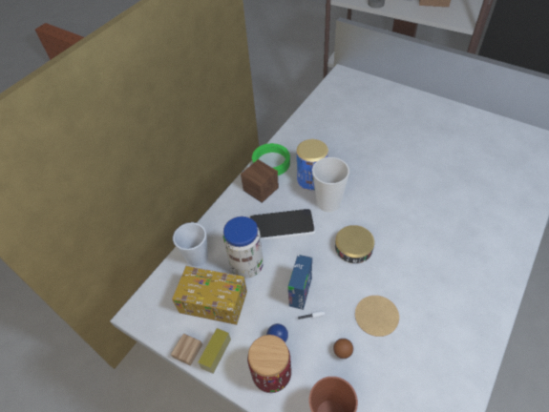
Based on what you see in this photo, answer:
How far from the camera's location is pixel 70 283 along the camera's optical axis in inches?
51.67

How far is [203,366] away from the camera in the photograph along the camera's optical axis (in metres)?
0.83

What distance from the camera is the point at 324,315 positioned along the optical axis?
906 mm

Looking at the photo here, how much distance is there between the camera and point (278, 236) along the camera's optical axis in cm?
102.3

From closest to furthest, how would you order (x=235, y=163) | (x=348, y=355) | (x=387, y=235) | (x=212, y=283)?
1. (x=348, y=355)
2. (x=212, y=283)
3. (x=387, y=235)
4. (x=235, y=163)

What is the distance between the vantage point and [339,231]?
0.99 m

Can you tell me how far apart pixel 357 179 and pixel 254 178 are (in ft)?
0.86

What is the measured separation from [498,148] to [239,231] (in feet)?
2.44

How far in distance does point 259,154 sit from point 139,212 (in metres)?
0.50

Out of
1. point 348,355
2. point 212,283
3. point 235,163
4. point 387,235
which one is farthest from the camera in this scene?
point 235,163

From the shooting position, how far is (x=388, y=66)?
133.3 centimetres

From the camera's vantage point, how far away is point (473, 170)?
1125mm

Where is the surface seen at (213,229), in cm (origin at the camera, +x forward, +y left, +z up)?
(105.4, 14.2, -5.5)

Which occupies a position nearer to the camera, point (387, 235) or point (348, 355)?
point (348, 355)

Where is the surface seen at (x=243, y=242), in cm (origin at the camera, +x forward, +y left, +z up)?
(86.4, 5.8, -7.0)

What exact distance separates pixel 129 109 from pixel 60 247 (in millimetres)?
417

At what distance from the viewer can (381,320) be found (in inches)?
34.92

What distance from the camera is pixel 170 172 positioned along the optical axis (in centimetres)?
151.5

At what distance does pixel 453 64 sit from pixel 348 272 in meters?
0.67

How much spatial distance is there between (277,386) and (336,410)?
4.47 inches

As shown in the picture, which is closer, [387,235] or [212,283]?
[212,283]

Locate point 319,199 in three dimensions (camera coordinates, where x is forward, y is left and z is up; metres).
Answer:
(1.042, -0.104, 0.014)
